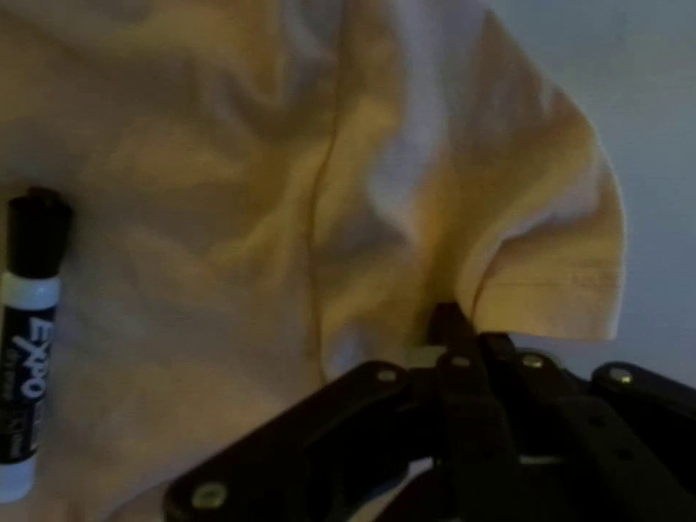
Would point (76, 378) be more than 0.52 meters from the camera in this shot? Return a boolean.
false
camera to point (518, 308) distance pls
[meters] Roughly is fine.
0.17 meters
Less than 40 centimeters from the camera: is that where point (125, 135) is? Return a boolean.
true
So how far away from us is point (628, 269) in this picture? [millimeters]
174 millimeters
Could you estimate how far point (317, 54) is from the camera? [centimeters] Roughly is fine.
16 centimeters
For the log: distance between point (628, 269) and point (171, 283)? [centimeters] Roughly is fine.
16 centimeters
